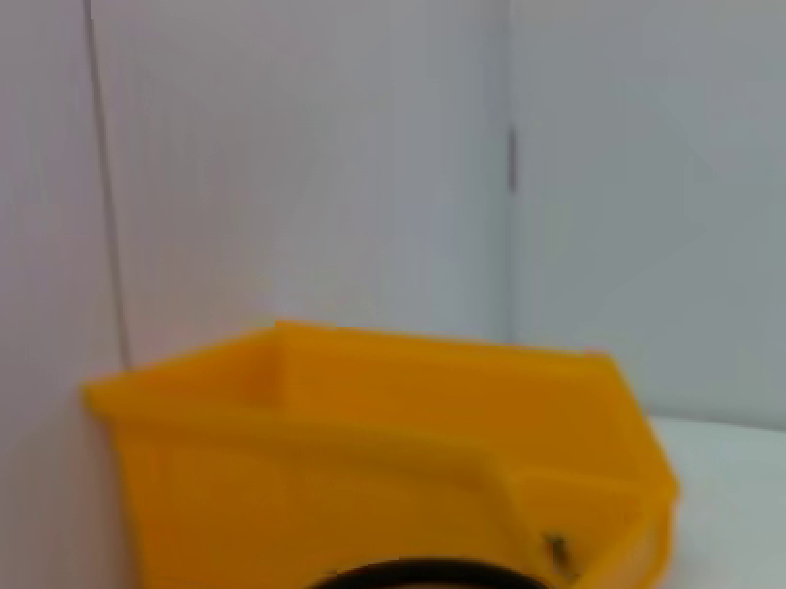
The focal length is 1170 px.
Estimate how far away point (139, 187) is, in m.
0.498
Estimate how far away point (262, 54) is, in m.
0.567
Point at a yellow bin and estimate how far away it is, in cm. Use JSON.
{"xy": [295, 453], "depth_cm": 45.2}
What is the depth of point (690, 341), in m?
0.839
